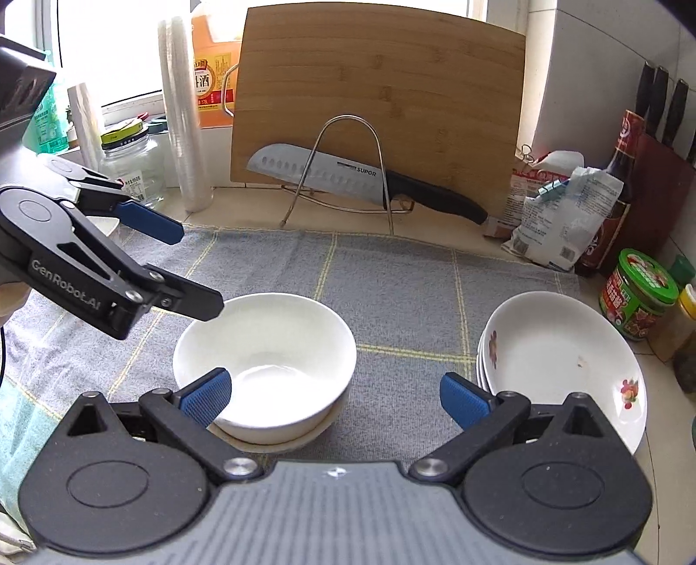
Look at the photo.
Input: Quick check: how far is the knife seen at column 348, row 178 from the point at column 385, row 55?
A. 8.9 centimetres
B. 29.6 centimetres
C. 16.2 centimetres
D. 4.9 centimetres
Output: C.
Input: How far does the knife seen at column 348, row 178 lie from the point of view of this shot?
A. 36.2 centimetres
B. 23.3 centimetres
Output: A.
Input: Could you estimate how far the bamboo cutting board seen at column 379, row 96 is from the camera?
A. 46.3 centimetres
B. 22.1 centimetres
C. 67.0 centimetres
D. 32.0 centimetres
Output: D.
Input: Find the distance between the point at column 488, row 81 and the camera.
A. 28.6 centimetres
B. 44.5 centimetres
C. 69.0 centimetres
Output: A.
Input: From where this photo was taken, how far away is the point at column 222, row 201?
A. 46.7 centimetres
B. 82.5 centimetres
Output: A.
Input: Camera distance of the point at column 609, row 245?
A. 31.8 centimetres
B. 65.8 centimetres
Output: A.
